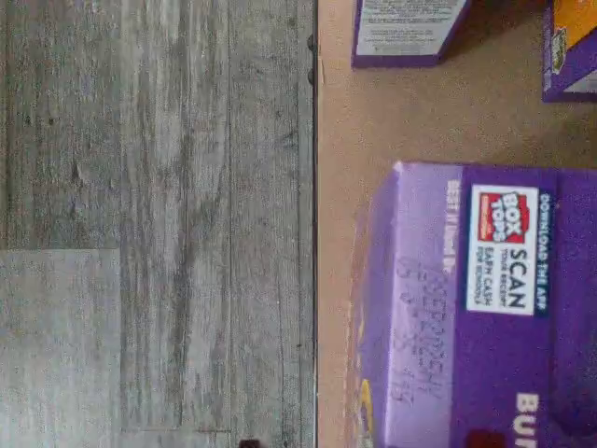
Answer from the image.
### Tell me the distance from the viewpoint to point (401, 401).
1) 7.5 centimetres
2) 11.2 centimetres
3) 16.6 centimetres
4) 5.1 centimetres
2

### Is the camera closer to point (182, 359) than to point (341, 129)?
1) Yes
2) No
2

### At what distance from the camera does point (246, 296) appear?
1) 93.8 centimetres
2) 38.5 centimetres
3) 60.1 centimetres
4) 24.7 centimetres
2

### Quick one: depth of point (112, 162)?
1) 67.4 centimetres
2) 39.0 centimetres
2

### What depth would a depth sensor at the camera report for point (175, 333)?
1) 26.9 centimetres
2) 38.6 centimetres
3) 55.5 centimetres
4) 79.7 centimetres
2

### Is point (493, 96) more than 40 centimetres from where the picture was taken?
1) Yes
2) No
2

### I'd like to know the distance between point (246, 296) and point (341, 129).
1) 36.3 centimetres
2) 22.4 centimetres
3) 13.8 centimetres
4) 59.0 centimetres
3

